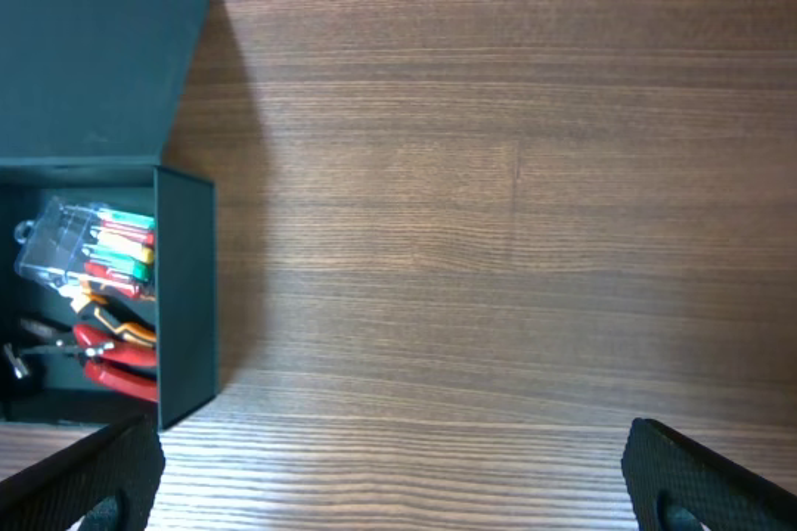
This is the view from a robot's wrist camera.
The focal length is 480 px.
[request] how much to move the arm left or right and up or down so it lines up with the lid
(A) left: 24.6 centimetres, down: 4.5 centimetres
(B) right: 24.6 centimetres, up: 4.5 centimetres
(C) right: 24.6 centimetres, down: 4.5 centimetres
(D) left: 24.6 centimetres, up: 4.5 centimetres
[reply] D
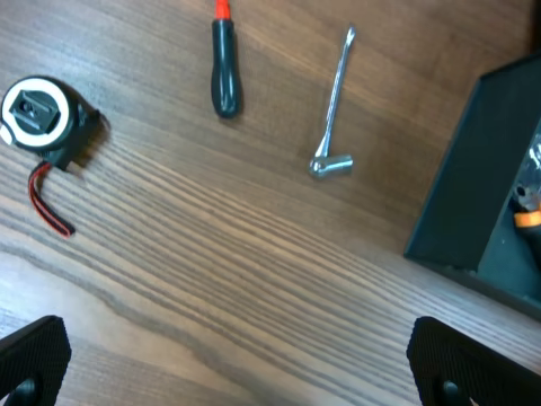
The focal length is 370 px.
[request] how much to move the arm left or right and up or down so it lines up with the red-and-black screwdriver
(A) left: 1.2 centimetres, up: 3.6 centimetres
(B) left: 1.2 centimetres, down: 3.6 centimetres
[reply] A
